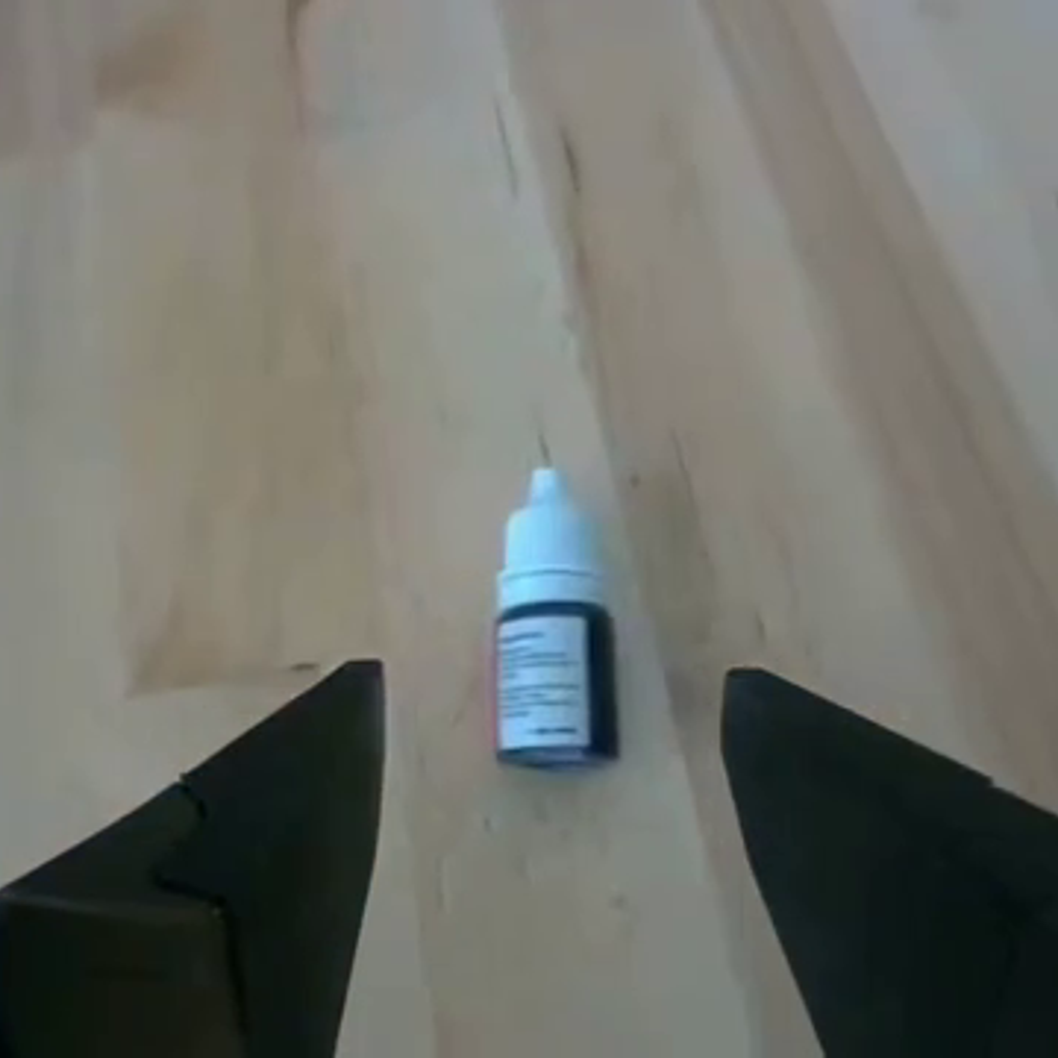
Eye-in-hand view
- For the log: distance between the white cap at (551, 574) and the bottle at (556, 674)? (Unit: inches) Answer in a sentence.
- The 3D distance between the white cap at (551, 574) and the bottle at (556, 674) comes to 0.6 inches.
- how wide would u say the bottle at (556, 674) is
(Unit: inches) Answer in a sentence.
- Edge to edge, the bottle at (556, 674) spans 0.7 inches.
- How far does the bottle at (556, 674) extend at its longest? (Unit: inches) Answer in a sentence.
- The actual length of the bottle at (556, 674) is close to 1.9 inches.
